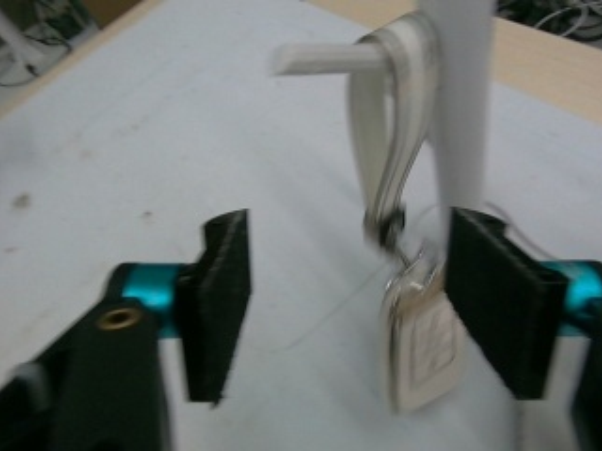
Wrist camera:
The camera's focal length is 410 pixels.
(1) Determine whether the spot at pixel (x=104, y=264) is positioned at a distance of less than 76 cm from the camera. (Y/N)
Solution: Y
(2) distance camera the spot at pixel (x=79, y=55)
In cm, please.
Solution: It's 52.8 cm away.
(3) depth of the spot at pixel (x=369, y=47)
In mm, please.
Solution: The camera is 106 mm from the spot at pixel (x=369, y=47).
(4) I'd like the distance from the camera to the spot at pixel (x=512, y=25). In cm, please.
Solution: The camera is 33.0 cm from the spot at pixel (x=512, y=25).
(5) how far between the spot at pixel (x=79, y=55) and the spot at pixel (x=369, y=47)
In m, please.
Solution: Looks like 0.548 m.
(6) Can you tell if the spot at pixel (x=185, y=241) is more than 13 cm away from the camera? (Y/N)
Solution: Y
